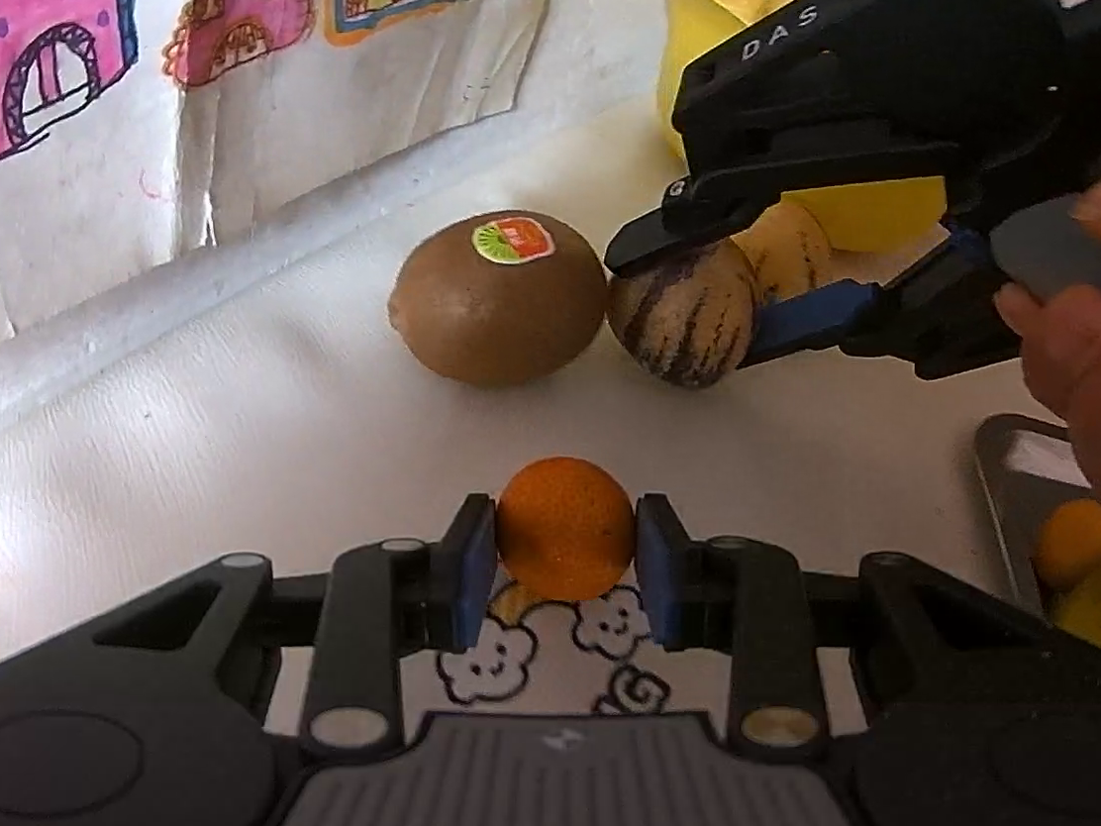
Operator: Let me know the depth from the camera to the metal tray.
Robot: 10.3 in
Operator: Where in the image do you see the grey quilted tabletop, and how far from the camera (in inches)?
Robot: I'd need a view that shows the grey quilted tabletop, and this one doesn't.
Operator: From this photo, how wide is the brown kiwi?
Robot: 2.4 in
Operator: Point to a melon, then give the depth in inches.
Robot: x=682, y=317, 8.2 in
